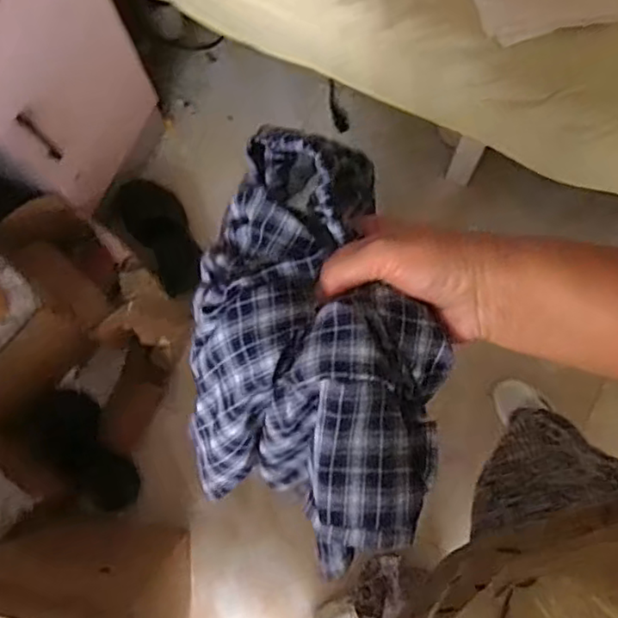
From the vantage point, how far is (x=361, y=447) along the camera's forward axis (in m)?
0.324

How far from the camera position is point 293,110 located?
1441mm

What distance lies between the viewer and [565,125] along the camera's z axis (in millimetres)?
991

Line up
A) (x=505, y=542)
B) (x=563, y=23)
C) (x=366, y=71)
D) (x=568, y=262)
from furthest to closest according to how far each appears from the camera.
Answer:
(x=366, y=71)
(x=563, y=23)
(x=505, y=542)
(x=568, y=262)

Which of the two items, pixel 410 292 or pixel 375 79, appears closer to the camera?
pixel 410 292

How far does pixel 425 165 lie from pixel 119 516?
101.1 cm

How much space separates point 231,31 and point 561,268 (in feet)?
3.258

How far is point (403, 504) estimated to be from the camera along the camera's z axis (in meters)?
0.328

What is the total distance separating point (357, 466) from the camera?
1.060 feet

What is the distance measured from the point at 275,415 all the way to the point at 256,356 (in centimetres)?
5.0

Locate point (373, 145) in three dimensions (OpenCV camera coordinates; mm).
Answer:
(151, -386, 1476)

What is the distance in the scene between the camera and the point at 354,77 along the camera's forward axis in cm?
105.0

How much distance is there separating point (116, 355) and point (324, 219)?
119.2 cm

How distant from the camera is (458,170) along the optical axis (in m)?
1.384

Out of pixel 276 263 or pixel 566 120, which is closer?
pixel 276 263

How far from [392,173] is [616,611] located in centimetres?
136.8

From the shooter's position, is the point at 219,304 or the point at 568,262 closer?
the point at 568,262

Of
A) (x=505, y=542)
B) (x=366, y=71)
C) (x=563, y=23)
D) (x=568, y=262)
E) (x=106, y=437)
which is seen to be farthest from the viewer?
(x=106, y=437)

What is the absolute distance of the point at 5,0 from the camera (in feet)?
2.556

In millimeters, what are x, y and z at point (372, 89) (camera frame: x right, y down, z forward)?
(106, -368, 1055)

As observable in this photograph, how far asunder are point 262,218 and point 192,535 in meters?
0.972

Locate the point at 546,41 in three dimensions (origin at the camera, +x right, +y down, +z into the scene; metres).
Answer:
(0.339, -0.382, 0.896)

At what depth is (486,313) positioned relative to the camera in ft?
1.089
